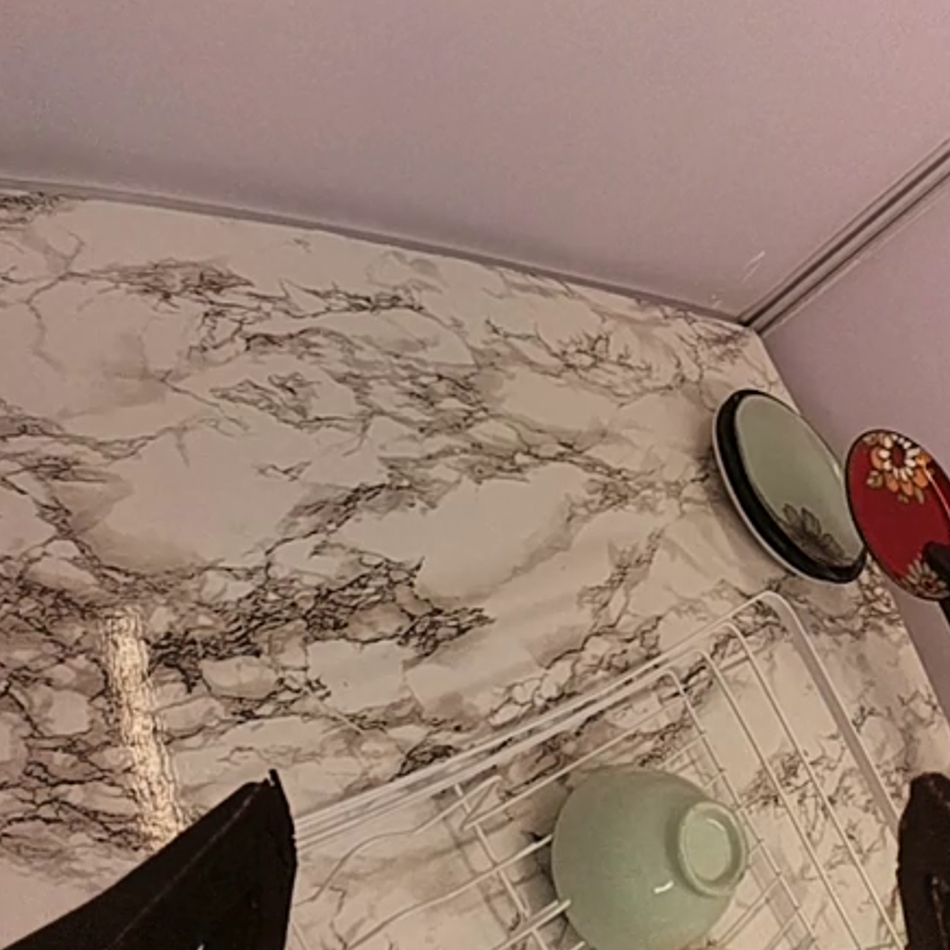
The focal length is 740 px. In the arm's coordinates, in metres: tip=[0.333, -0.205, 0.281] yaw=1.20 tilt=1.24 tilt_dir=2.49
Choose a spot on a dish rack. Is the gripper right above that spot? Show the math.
Dish rack: at (430, 863)
Going straight down, the gripper lands at: (211, 892)
Error right in the image ≈ 0.108 m
Error up in the image ≈ 0.037 m
Image right, in the arm's axes = (cos(yaw), sin(yaw)) = (cos(1.20), sin(1.20)) = (0.362, 0.932)
Image up, in the arm's axes = (-sin(yaw), cos(yaw)) = (-0.932, 0.362)
Move = error right × image right + error up × image up = 0.108 × (0.362, 0.932) + 0.037 × (-0.932, 0.362) = (0.005, 0.114) m
New position = tip + move = (0.333, -0.205) + (0.005, 0.114) = (0.338, -0.091) m
Length of the move = √(0.005² + 0.114²) = 0.114 m
Lined up (within 0.02 m)? 0.114 ≥ 0.02, so no
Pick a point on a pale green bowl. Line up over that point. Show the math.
Pale green bowl: at (648, 853)
Going straight down, the gripper lands at: (211, 892)
Error right in the image ≈ 0.192 m
Error up in the image ≈ 0.042 m
Image right, in the arm's axes = (cos(yaw), sin(yaw)) = (cos(1.20), sin(1.20)) = (0.362, 0.932)
Image up, in the arm's axes = (-sin(yaw), cos(yaw)) = (-0.932, 0.362)
Move = error right × image right + error up × image up = 0.192 × (0.362, 0.932) + 0.042 × (-0.932, 0.362) = (0.030, 0.194) m
New position = tip + move = (0.333, -0.205) + (0.030, 0.194) = (0.363, -0.011) m
Length of the move = √(0.030² + 0.194²) = 0.196 m
Lined up before moving (within 0.02 m)? 0.196 ≥ 0.02, so no
